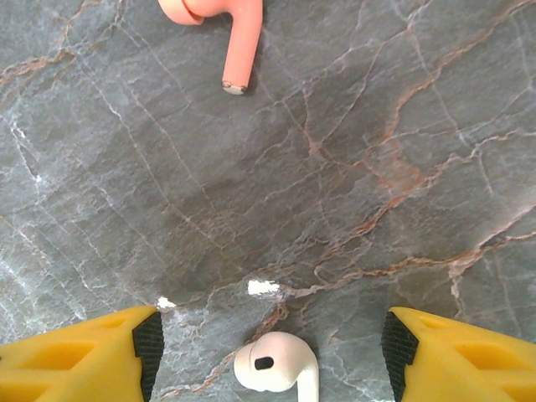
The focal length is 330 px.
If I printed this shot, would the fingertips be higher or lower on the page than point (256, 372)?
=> Higher.
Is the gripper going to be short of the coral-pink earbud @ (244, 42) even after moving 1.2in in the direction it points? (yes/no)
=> no
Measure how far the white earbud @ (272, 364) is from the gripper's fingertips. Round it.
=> About 0.01m.
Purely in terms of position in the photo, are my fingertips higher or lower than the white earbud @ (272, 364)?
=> Higher.
